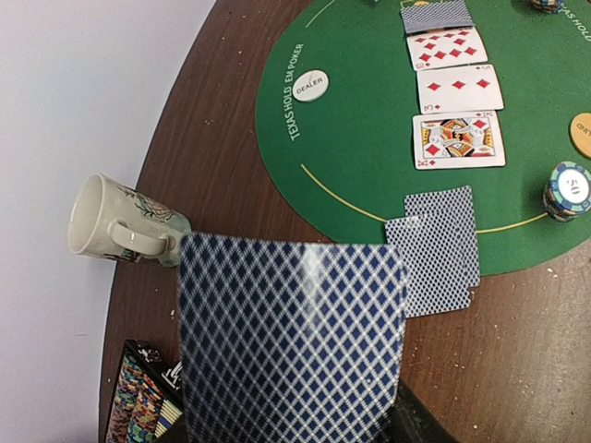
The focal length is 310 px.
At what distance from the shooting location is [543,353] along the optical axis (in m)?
0.18

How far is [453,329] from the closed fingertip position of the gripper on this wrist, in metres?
0.18

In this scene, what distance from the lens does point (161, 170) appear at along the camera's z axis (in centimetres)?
45.3

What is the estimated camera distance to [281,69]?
1.264 feet

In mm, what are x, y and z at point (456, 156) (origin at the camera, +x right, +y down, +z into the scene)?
(138, -67, 253)

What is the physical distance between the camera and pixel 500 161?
23.4 cm

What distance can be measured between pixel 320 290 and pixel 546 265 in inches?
9.22

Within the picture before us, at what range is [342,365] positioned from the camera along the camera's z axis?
0.07 m

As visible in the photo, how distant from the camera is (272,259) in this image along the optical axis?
71 millimetres

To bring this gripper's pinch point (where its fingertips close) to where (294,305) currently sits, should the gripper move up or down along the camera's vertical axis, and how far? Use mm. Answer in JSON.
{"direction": "up", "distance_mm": 35}

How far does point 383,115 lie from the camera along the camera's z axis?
0.980 ft

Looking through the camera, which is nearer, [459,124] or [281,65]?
[459,124]

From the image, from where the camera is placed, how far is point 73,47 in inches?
13.31

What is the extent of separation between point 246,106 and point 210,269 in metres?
0.38

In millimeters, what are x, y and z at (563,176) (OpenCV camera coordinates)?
(195, -40, 176)

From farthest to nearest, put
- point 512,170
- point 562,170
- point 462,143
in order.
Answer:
point 462,143 > point 512,170 > point 562,170

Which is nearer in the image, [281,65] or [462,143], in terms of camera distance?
[462,143]

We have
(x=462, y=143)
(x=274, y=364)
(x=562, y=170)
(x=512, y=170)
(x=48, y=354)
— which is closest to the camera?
(x=274, y=364)

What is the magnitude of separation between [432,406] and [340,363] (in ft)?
0.68

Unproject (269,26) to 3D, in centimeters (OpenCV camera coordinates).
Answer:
(-5.8, -33.6, 43.4)

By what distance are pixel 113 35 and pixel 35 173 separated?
26.8cm

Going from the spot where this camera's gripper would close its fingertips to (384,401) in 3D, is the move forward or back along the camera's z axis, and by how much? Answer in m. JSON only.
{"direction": "back", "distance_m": 0.024}

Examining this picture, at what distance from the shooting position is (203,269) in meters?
0.07

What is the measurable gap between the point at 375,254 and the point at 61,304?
1.696 feet

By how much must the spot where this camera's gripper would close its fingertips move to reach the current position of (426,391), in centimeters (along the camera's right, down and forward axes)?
(10.0, 8.2, 12.8)

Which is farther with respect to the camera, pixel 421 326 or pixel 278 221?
pixel 278 221

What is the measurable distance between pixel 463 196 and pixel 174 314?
1.157ft
